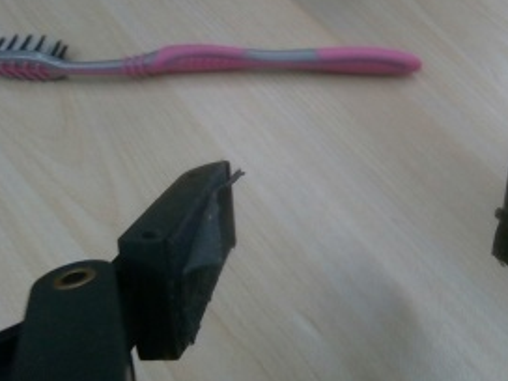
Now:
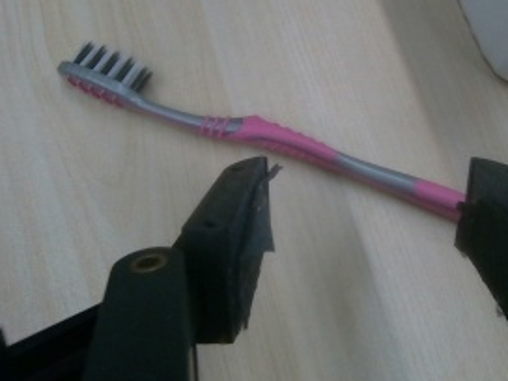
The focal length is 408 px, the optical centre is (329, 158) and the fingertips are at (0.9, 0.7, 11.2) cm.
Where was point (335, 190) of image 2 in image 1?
[255, 84]
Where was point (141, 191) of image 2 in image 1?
[85, 134]
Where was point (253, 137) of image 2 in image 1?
[169, 59]
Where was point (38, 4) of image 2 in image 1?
out of view
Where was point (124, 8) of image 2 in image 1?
[26, 12]
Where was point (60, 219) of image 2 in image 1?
[17, 177]
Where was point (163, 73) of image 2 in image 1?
[77, 48]
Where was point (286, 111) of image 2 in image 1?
[192, 41]
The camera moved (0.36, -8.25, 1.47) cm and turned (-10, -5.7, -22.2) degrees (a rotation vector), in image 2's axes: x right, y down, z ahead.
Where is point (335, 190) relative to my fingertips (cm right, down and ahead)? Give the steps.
Match in image 1: (255, 84)
Lens distortion: small
Corrected for the turn = (255, 84) rotated by (10, 5.7, 22.2) degrees = (341, -6)
Disparity in y = -6 - 190 = -196 px
Pixels from centre = -6 - 158 = -164 px
Depth = (focal length × move down - pixels from centre × move ahead) / disparity = (408 × (-8.25) - (-164) × 1.47) / (-196) = (-3366 - (-241.08)) / (-196) = -3124.92 / (-196) = 15.9 cm
Right of the camera = (x - centre x) × depth / focal length = (335 - 329) × 15.9 / 408 = 0.2 cm
Down from the camera = (y - centre y) × depth / focal length = (190 - 158) × 15.9 / 408 = 1.2 cm
Offset = (right, down, depth) - fingertips = (0.2, 1.2, 15.9) - (0.9, 0.7, 11.2) = (-0.7, 0.5, 4.7) cm
Between the fingers? no
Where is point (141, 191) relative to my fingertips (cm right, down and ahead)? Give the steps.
Match in image 1: (85, 134)
Lens distortion: small
Corrected for the turn = (85, 134) rotated by (10, 5.7, 22.2) degrees = (167, -18)
Disparity in y = -18 - 191 = -209 px
Pixels from centre = -18 - 158 = -176 px
Depth = (focal length × move down - pixels from centre × move ahead) / disparity = (408 × (-8.25) - (-176) × 1.47) / (-209) = (-3366 - (-258.72)) / (-209) = -3107.28 / (-209) = 14.9 cm
Right of the camera = (x - centre x) × depth / focal length = (141 - 329) × 14.9 / 408 = -6.9 cm
Down from the camera = (y - centre y) × depth / focal length = (191 - 158) × 14.9 / 408 = 1.2 cm
Offset = (right, down, depth) - fingertips = (-6.9, 1.2, 14.9) - (0.9, 0.7, 11.2) = (-7.8, 0.5, 3.7) cm
Between the fingers? no
